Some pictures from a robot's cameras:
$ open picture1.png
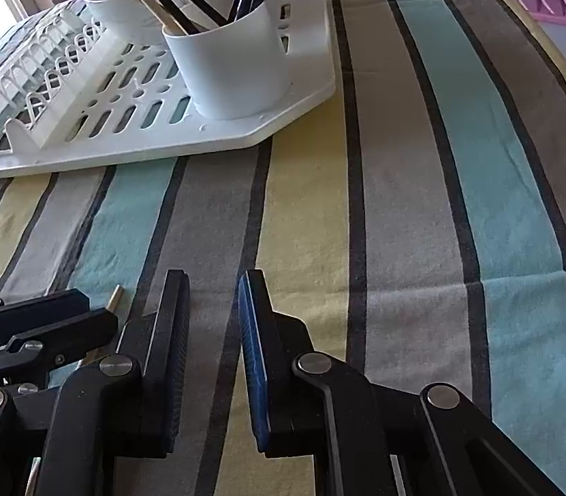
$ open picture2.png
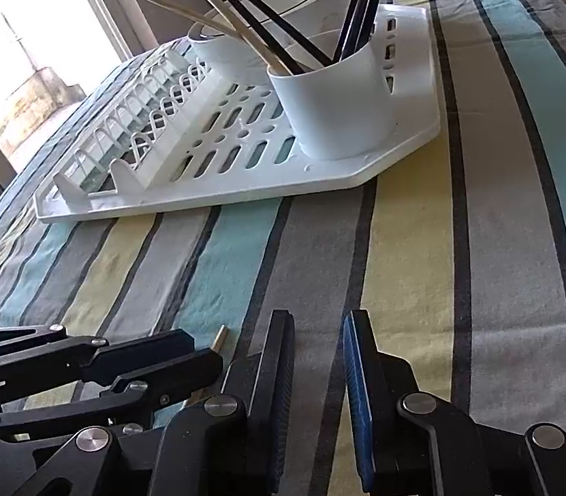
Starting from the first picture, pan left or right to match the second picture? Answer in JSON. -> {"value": "left"}
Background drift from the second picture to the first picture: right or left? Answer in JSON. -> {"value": "left"}
